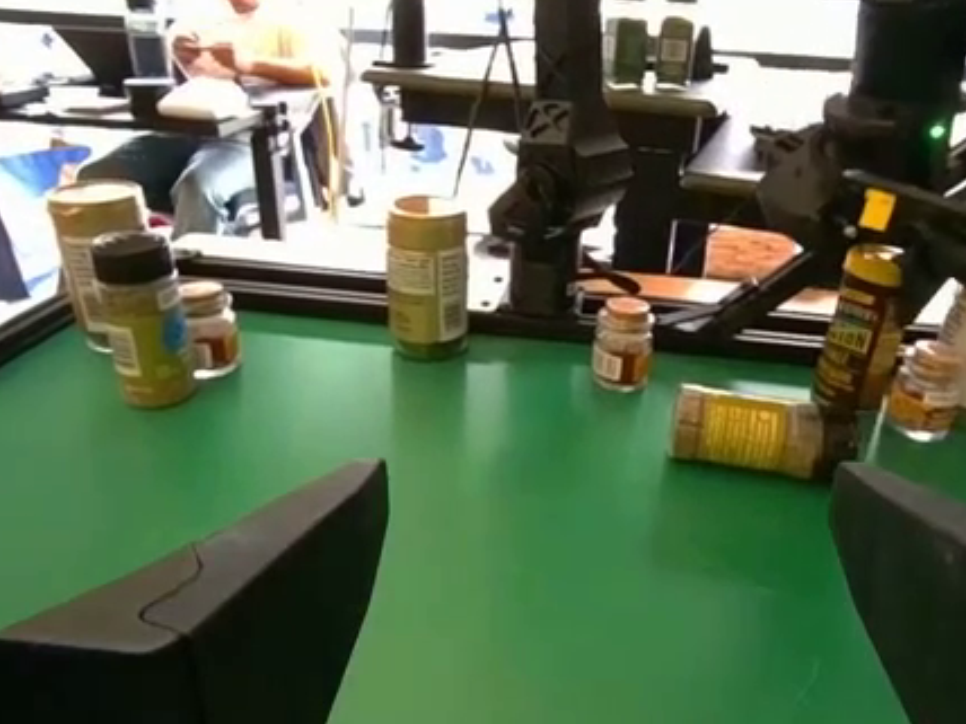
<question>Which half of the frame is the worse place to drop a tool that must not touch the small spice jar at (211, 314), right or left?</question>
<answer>Left</answer>
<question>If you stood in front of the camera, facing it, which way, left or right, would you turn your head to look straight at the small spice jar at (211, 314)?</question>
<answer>Right</answer>
